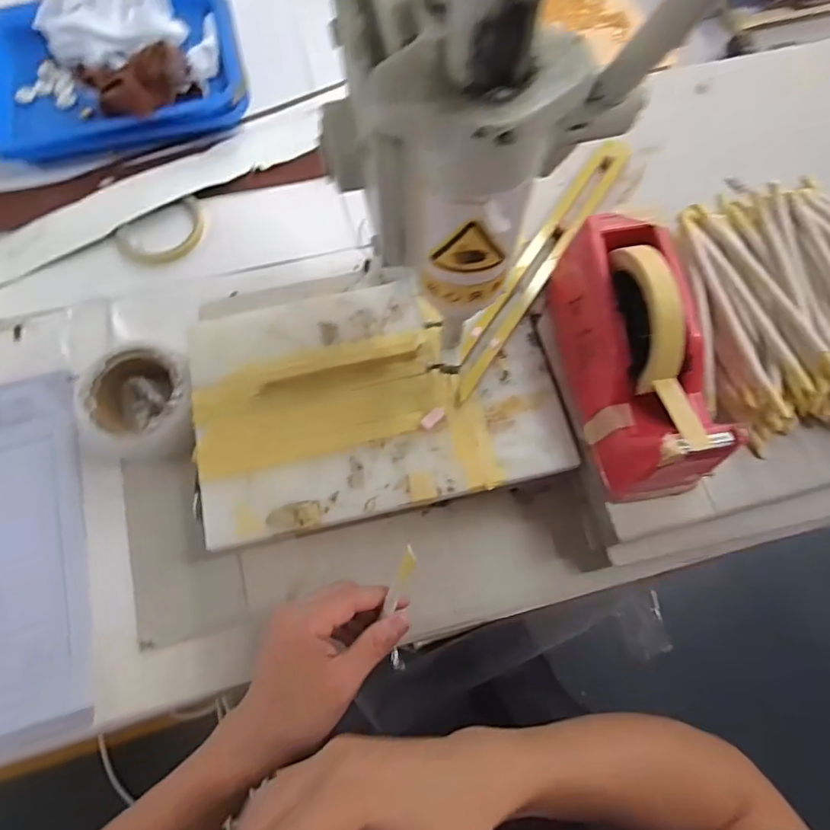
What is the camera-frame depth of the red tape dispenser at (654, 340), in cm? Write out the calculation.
Opposite edges: (587, 220), (681, 493)
Real size parallel to the image plane ≈ 21.4 cm
Apparent size = √((681 - 587)² + (493 - 220)²) = 289 px
Focal length ≈ 540 px
Distance from the camera = focal length × real size / apparent size = 540 × 21.4 / 289 = 40.0 cm
